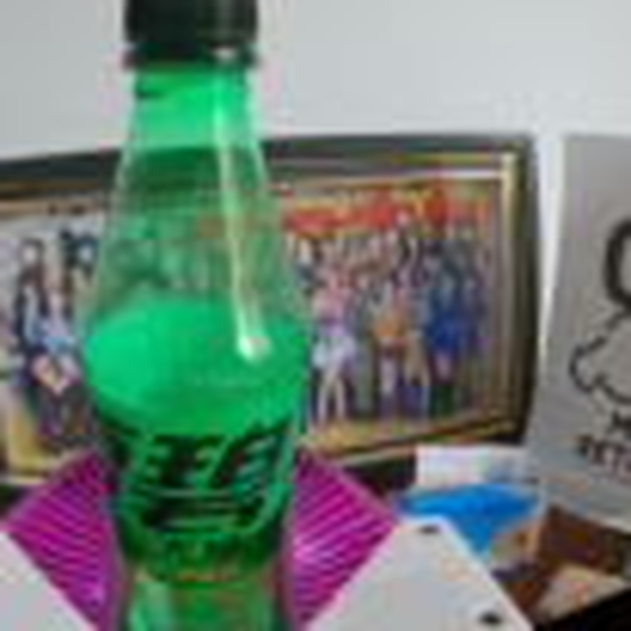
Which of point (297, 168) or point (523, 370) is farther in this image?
point (523, 370)

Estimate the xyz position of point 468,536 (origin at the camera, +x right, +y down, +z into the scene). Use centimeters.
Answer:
(13.8, 18.9, 41.6)

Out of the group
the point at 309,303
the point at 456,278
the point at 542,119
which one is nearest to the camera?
the point at 309,303

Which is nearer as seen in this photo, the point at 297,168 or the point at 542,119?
the point at 297,168

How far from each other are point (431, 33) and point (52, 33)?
41.0 cm

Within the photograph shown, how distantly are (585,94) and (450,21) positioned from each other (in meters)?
0.23

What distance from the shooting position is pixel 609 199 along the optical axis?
0.40 m

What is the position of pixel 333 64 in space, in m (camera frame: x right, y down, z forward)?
(0.028, -0.257, 0.515)

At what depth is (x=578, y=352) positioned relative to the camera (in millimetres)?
449

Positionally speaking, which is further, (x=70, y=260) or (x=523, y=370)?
(x=523, y=370)

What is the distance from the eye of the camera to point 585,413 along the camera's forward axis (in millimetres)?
452

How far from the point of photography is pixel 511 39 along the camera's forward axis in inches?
21.93

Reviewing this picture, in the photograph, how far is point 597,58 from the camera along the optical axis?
1.954 ft

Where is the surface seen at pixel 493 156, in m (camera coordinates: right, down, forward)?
(0.194, -0.158, 0.527)

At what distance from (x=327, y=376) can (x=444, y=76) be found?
34.9 centimetres

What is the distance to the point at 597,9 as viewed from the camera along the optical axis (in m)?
0.58

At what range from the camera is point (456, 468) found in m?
0.41

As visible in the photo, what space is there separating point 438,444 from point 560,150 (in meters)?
0.39

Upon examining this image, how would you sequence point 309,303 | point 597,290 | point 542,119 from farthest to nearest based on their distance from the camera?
point 542,119, point 309,303, point 597,290

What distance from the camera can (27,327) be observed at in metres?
0.46

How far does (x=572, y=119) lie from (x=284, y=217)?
0.42m

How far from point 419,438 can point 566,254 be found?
0.820 feet

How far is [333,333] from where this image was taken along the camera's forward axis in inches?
20.88
